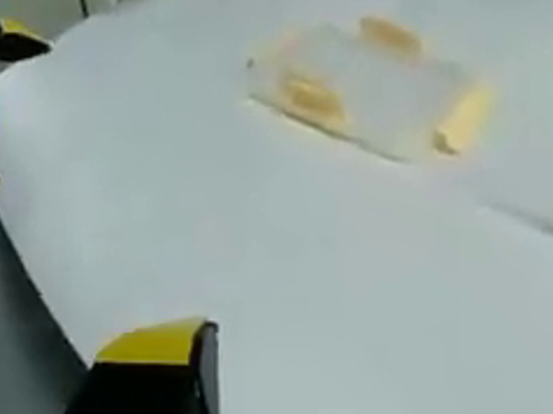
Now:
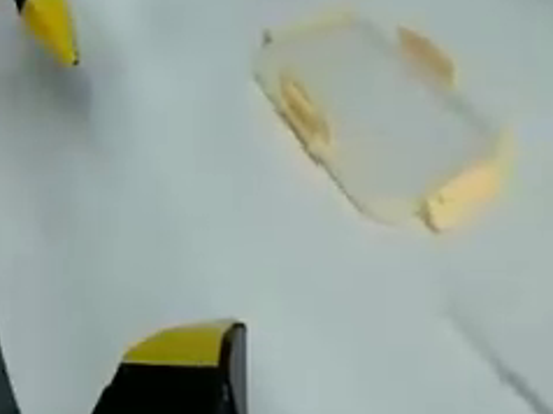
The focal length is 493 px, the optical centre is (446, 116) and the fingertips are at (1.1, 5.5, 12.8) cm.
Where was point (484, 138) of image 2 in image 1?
[463, 82]
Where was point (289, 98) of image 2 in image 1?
[295, 94]
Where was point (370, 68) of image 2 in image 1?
[349, 58]
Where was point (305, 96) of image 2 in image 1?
[313, 84]
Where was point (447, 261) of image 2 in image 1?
[471, 171]
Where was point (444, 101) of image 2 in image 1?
[419, 64]
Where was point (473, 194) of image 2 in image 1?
[472, 121]
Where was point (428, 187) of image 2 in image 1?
[435, 124]
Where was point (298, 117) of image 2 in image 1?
[307, 107]
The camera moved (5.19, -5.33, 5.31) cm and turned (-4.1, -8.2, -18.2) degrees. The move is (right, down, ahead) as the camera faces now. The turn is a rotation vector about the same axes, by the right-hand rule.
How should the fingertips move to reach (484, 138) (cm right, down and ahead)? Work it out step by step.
Same point in image 1: (463, 82)
Lens distortion: small
With the camera's turn undone = (463, 82) rotated by (4.1, 8.2, 18.2) degrees = (549, 64)
Parallax in y = 64 - 138 = -74 px
Pixels from centre = 64 - 116 = -52 px
Depth = (focal length * move down - pixels from centre * move ahead) / parallax = (493 * (-5.33) - (-52) * 5.31) / (-74) = (-2627.69 - (-276.12)) / (-74) = -2351.57 / (-74) = 31.8 cm
Right of the camera = (x - centre x) * depth / focal length = (484 - 446) * 31.8 / 493 = 2.5 cm
Down from the camera = (y - centre y) * depth / focal length = (138 - 116) * 31.8 / 493 = 1.4 cm
Offset = (right, down, depth) - fingertips = (2.5, 1.4, 31.8) - (1.1, 5.5, 12.8) = (1.4, -4.1, 19.0) cm
Would closing now pinch that exact spot? no
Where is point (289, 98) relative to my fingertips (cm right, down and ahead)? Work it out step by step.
Same point in image 1: (295, 94)
Lens distortion: small
With the camera's turn undone = (295, 94) rotated by (4.1, 8.2, 18.2) degrees = (387, 26)
Parallax in x = 387 - 289 = 98 px
Pixels from centre = 387 - 446 = -59 px
Depth = (focal length * move right - pixels from centre * move ahead) / parallax = (493 * 5.19 - (-59) * 5.31) / 98 = (2558.67 - (-313.29)) / 98 = 2871.96 / 98 = 29.3 cm
Right of the camera ≈ -9.7 cm
Down from the camera ≈ -1.1 cm
Offset = (right, down, depth) - fingertips = (-9.7, -1.1, 29.3) - (1.1, 5.5, 12.8) = (-10.8, -6.6, 16.5) cm
Would closing now pinch that exact spot? no
